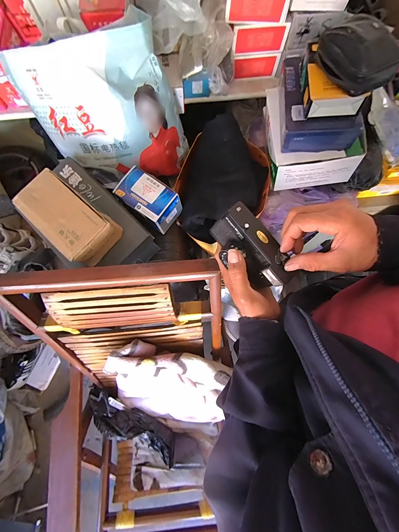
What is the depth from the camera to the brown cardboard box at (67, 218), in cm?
49.9
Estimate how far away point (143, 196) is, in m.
0.55
